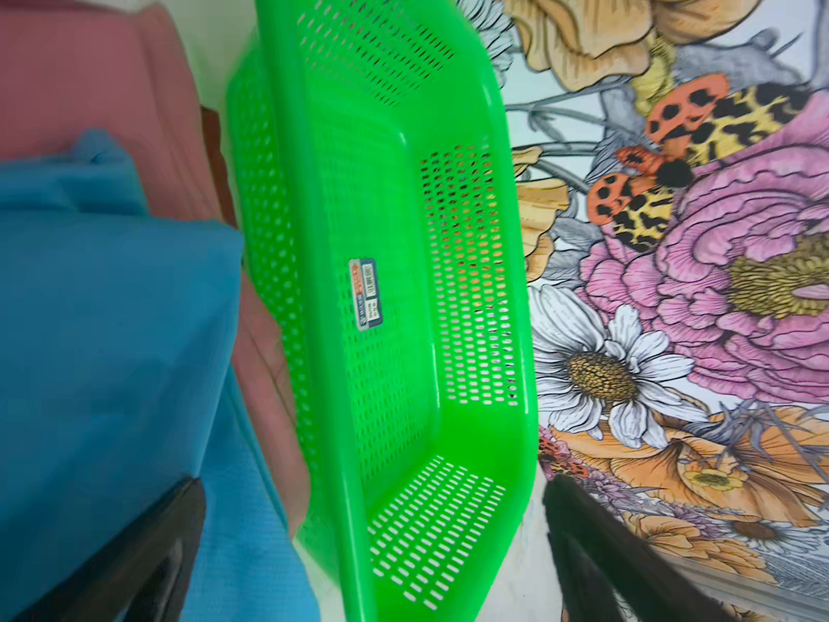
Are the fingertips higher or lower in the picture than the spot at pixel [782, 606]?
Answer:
Higher.
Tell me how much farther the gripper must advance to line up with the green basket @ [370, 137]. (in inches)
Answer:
11.1 inches.
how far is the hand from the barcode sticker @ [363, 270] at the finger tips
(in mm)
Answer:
213 millimetres.
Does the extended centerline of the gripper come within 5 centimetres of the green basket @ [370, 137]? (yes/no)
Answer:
No.
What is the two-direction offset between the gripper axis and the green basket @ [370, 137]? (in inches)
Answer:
0.1 inches to the left and 2.7 inches up.
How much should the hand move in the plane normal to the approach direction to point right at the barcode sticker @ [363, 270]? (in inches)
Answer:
0.3 inches to the left and 0.9 inches down.
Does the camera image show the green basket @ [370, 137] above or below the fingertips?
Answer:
Above.
